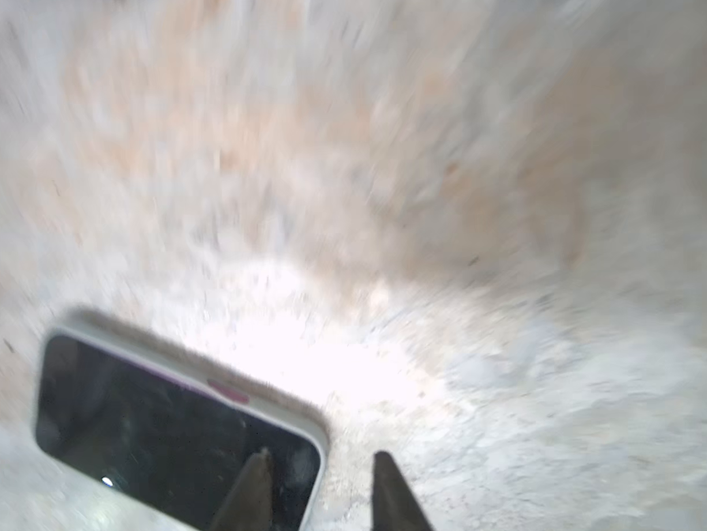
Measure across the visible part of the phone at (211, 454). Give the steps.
True span ≈ 14.6 cm
Opposite edges: (40, 375), (311, 501)
Apparent span = √((311 − 40)² + (501 − 375)²) = 299 px
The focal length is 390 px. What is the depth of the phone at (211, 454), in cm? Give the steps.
Depth = focal length × true span ÷ apparent span = 390 × 14.6 ÷ 299 = 19.0 cm
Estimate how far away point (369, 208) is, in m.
0.157
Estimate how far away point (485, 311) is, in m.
0.153
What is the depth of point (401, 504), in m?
0.074
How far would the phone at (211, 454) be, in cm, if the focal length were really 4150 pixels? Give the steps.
Depth = focal length × true span ÷ apparent span = 4150 × 14.6 ÷ 299 = 202.6 cm
